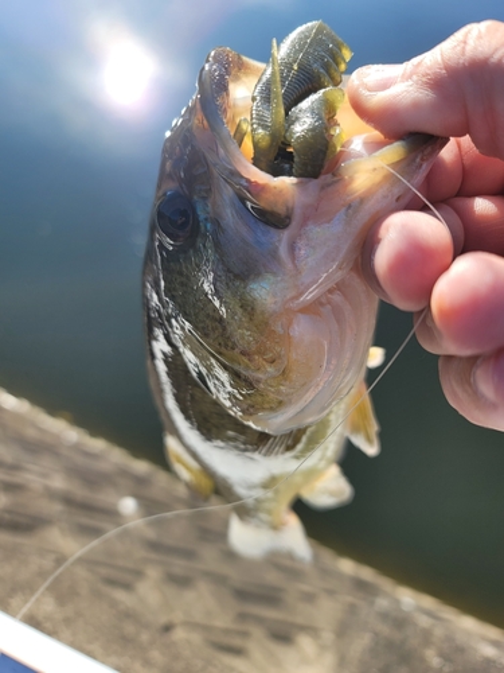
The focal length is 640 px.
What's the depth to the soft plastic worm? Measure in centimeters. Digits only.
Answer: 17.1
